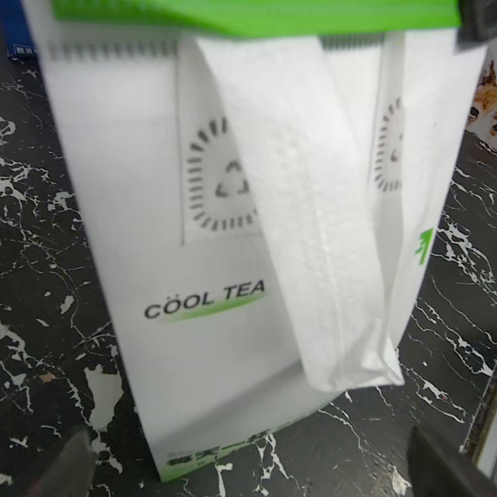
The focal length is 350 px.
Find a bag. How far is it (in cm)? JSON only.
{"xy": [259, 176], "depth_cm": 7.7}
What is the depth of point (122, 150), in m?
0.075
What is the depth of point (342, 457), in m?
0.256
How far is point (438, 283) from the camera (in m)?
0.378
